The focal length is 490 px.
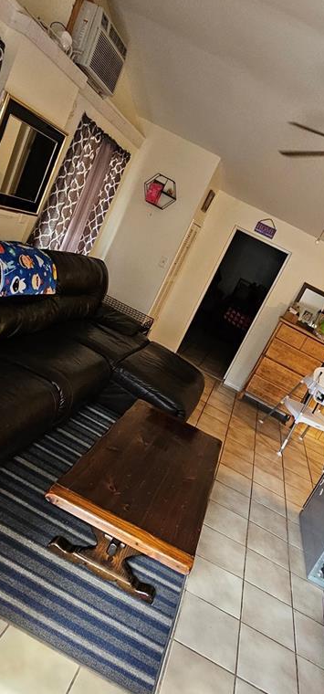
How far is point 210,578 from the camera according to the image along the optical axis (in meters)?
2.57

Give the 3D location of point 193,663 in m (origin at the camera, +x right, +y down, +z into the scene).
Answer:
(0.14, 1.32, 2.06)

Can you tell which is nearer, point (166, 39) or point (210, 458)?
point (210, 458)

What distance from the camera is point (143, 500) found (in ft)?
7.00

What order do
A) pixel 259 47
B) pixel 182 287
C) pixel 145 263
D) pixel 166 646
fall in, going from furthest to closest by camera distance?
pixel 182 287 → pixel 145 263 → pixel 259 47 → pixel 166 646

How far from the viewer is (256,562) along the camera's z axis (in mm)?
2896

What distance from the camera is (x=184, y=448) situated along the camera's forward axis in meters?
2.74

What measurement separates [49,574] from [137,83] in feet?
12.8

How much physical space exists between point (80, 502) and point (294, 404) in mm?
3316

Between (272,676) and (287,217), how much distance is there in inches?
182

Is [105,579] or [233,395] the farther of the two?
[233,395]

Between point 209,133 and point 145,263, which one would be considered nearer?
point 209,133

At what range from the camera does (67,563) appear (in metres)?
2.25

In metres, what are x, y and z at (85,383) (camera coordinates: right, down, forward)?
(-0.46, 0.22, 3.03)

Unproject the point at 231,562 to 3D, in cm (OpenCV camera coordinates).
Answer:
(40, 123, 279)

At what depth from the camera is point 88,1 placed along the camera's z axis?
3034 mm

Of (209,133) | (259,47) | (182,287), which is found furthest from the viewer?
(182,287)

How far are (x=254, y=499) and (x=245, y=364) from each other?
292cm

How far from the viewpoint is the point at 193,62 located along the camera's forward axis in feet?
11.0

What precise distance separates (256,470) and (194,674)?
7.41 ft

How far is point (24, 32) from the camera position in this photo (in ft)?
8.42

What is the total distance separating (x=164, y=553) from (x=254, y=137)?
129 inches

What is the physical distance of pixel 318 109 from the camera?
9.36 ft
